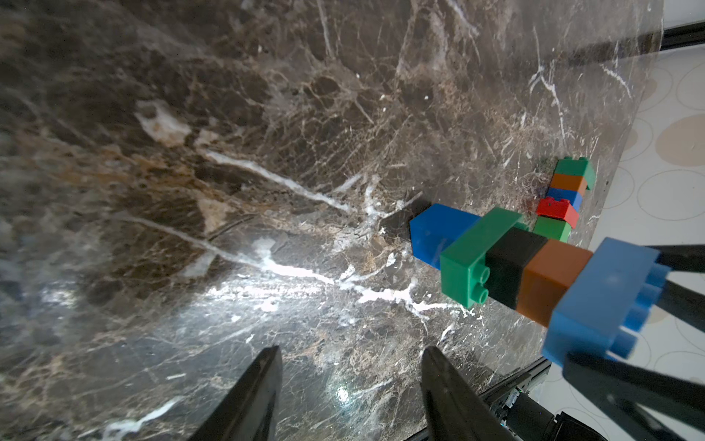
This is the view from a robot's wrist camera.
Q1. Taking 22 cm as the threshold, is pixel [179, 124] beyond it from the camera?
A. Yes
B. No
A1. B. No

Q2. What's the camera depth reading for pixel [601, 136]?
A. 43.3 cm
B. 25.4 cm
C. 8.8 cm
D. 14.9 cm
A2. A. 43.3 cm

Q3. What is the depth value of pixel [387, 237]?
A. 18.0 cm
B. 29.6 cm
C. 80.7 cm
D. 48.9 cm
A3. A. 18.0 cm

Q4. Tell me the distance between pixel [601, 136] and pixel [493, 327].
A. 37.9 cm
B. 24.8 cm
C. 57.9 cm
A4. A. 37.9 cm

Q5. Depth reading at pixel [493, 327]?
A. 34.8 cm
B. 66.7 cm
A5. A. 34.8 cm

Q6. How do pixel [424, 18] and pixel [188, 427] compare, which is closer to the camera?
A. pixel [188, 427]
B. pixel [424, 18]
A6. A. pixel [188, 427]

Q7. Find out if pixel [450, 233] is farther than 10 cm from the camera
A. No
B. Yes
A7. B. Yes

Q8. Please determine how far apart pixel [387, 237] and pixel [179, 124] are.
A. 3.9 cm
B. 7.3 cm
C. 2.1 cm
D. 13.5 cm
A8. D. 13.5 cm

